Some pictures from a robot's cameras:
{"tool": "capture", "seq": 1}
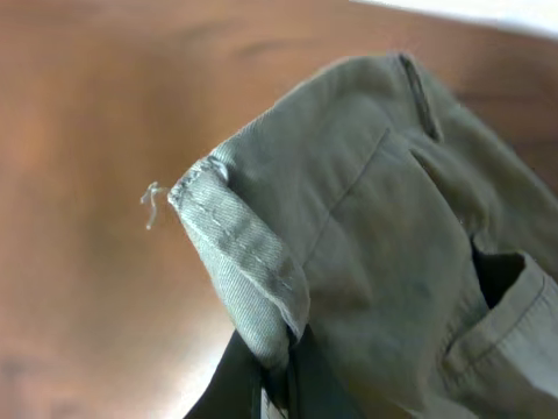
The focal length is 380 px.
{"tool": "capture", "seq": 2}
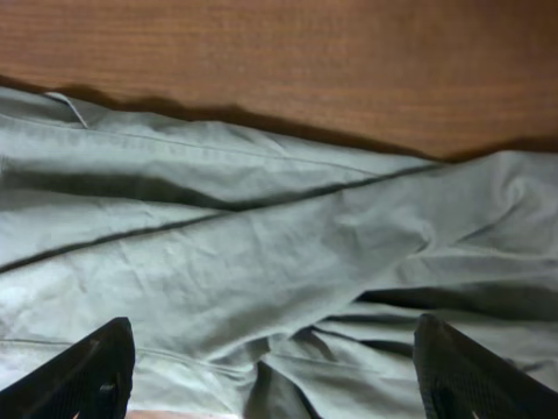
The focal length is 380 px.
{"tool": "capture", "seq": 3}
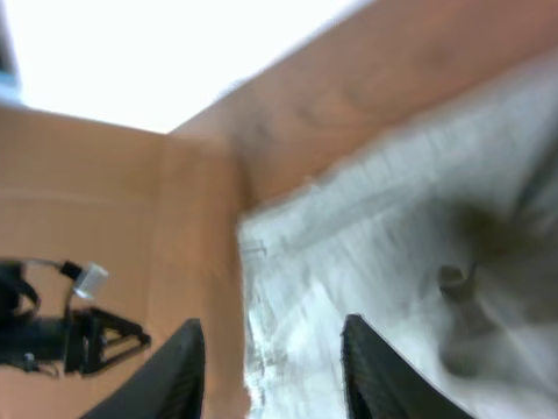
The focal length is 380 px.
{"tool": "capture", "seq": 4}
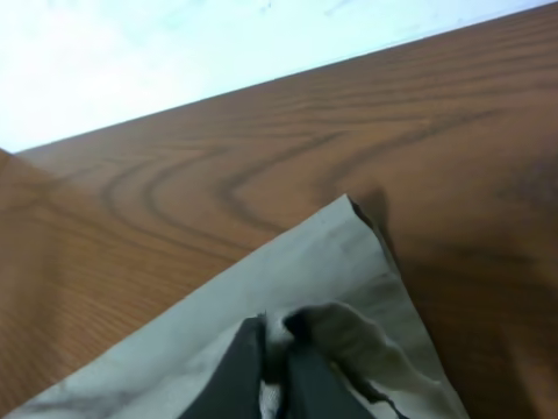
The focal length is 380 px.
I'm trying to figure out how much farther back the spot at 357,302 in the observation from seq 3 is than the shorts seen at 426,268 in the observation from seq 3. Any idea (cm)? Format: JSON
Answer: {"answer_cm": 6.3}
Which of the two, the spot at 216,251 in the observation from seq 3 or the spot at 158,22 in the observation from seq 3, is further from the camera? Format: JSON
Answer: {"answer": "spot at 216,251 in the observation from seq 3"}
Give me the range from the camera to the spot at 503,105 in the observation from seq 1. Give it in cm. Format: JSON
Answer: {"answer_cm": 34.7}
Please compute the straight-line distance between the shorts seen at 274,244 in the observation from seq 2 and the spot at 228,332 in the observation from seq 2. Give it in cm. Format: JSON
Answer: {"answer_cm": 7.5}
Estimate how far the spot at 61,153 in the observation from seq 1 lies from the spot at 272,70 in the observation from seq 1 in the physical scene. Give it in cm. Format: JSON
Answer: {"answer_cm": 30.4}
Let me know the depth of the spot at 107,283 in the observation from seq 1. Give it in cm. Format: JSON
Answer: {"answer_cm": 43.6}
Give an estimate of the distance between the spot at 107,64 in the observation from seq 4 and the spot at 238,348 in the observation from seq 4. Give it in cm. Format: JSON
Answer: {"answer_cm": 37.6}
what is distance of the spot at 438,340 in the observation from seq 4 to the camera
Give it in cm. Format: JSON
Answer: {"answer_cm": 16.5}
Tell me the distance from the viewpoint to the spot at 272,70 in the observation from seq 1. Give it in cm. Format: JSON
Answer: {"answer_cm": 42.3}
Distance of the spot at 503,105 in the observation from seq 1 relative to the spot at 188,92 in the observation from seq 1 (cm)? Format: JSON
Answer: {"answer_cm": 33.5}
